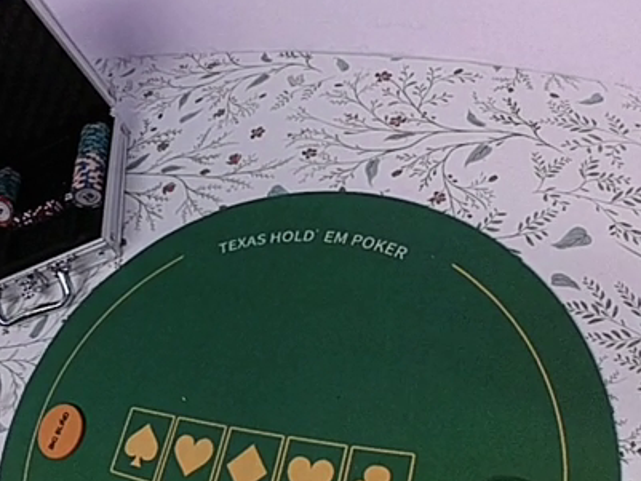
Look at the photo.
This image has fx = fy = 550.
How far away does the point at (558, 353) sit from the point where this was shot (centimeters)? The point at (558, 353) sits about 33.7 cm away.
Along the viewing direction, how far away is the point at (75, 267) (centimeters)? Looks like 50.1 cm.
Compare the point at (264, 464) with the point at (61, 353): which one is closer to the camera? That's the point at (264, 464).
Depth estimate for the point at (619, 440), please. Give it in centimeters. 29.2 cm.
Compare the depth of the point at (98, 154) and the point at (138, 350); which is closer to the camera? The point at (138, 350) is nearer the lens.
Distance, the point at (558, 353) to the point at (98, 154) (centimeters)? 48.8 cm or so.
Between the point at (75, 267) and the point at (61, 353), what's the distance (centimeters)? My estimate is 9.2 cm.
